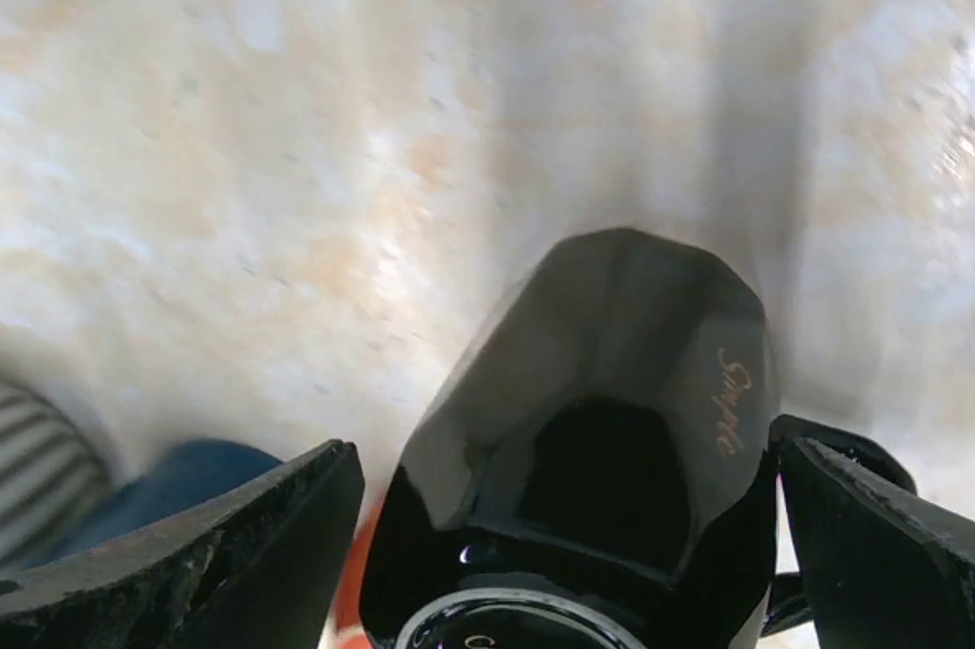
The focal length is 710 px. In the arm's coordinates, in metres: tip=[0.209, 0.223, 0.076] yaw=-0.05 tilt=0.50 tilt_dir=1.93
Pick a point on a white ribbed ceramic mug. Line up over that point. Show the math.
White ribbed ceramic mug: at (0, 480)
Spot straight below the gripper: (570, 452)
Error right in the picture ≈ -0.200 m
Error up in the picture ≈ -0.055 m
Picture right, in the arm's axes = (cos(yaw), sin(yaw)) = (cos(-0.05), sin(-0.05)) = (0.999, -0.050)
Picture up, in the arm's axes = (-sin(yaw), cos(yaw)) = (0.050, 0.999)
Move = error right × picture right + error up × picture up = -0.200 × (0.999, -0.050) + (-0.055) × (0.050, 0.999) = (-0.203, -0.045) m
Goal = tip + move = (0.209, 0.223) + (-0.203, -0.045) = (0.006, 0.178) m
Length of the move = √((-0.203)² + (-0.045)²) = 0.208 m
Lined up before moving (within 0.02 m)? 0.208 ≥ 0.02, so no
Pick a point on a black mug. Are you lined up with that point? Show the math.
Black mug: at (576, 597)
Spot straight below the gripper: (570, 452)
Error right in the picture ≈ 0.013 m
Error up in the picture ≈ 0.006 m, after correcting for the viewing angle (in raw pixels, the point is below the landing spot)
Picture right, in the arm's axes = (cos(yaw), sin(yaw)) = (cos(-0.05), sin(-0.05)) = (0.999, -0.050)
Picture up, in the arm's axes = (-sin(yaw), cos(yaw)) = (0.050, 0.999)
Move = error right × picture right + error up × picture up = 0.013 × (0.999, -0.050) + 0.006 × (0.050, 0.999) = (0.013, 0.005) m
Goal = tip + move = (0.209, 0.223) + (0.013, 0.005) = (0.222, 0.228) m
Length of the move = √(0.013² + 0.005²) = 0.014 m
Lined up (within 0.02 m)? 0.014 < 0.02, so yes
